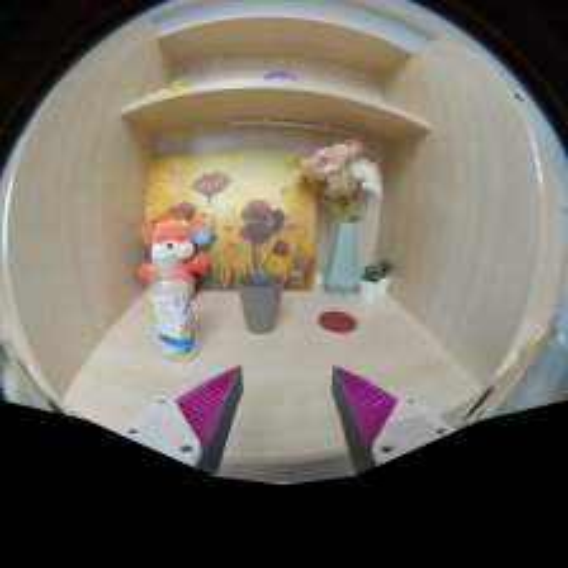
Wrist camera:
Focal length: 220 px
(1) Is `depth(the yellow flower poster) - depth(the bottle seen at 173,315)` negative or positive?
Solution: positive
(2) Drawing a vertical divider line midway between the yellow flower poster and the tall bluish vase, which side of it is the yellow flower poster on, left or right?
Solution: left
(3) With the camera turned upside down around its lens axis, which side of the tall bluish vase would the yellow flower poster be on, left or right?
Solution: right
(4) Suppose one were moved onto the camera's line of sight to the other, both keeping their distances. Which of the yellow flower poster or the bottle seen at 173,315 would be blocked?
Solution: the yellow flower poster
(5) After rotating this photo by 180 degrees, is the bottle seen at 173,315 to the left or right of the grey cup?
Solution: right
